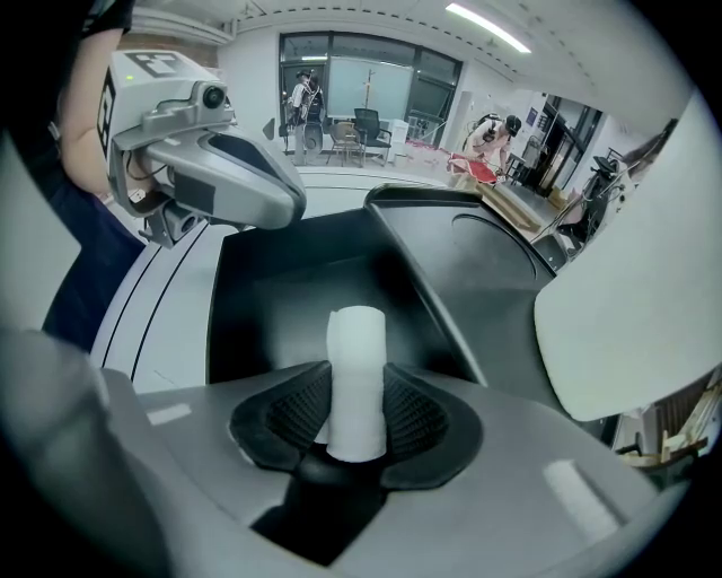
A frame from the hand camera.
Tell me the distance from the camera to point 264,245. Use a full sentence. Point 264,245 has a depth from the camera of 12.1 centimetres.
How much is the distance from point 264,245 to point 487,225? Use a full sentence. Taking depth into account, point 264,245 and point 487,225 are 19.3 centimetres apart.
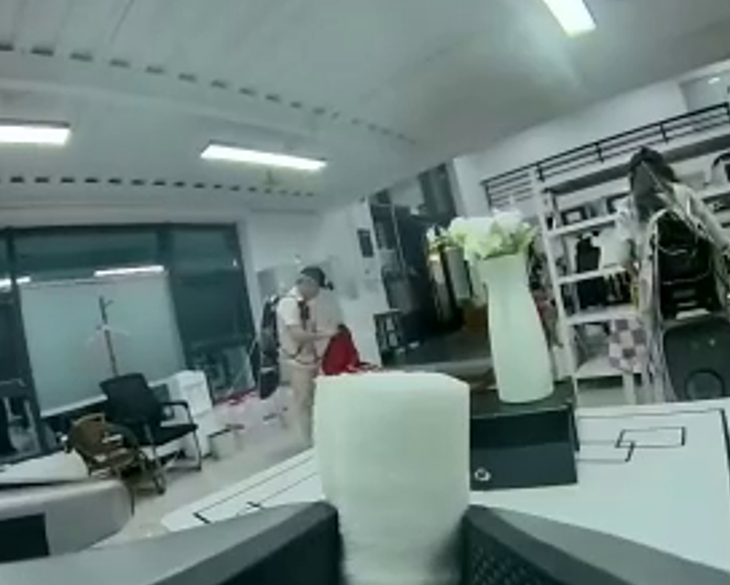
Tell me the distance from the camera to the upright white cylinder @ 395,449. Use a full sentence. The upright white cylinder @ 395,449 has a depth from the camera of 7.9 centimetres.
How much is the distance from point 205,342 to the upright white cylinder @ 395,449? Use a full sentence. Taking depth into account, point 205,342 and the upright white cylinder @ 395,449 are 495.3 centimetres apart.
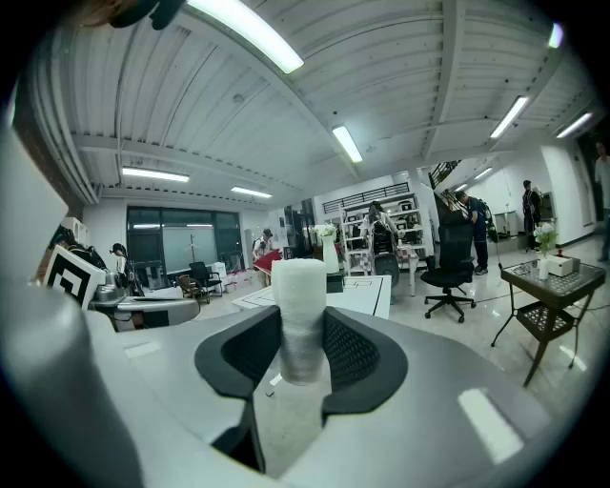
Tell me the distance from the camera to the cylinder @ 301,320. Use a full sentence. The cylinder @ 301,320 has a depth from the camera of 8.3 centimetres.
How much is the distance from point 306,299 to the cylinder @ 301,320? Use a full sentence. Taking depth into account, point 306,299 and the cylinder @ 301,320 are 1.5 centimetres apart.
